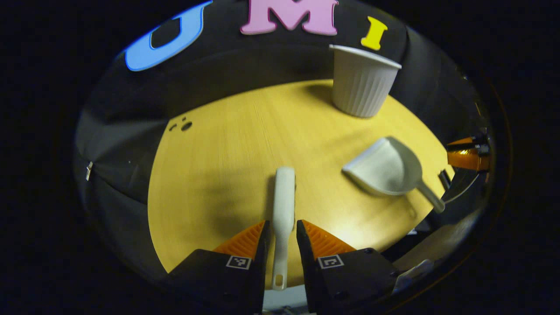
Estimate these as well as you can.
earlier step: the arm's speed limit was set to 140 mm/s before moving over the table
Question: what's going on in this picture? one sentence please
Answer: a gripper is over a yellow wooden table with a white brush-like tool between its fingers, and a dustpan and a ribbed white bin sit nearby.

Question: Estimate the camera's range to pixel column 265, row 102. Use inches. Round it.
Answer: 18in.

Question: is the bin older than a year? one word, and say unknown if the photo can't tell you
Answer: unknown

Question: the depth at the dustpan at pixel column 385, row 168, in inches? Round it.
Answer: 11in.

Question: Camera-to-bin at pixel column 361, row 83 range, in inches? Round it.
Answer: 10in.

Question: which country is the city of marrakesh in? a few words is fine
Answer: morocco

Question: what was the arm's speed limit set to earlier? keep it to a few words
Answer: 140 mm/s

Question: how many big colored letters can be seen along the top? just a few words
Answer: three letters

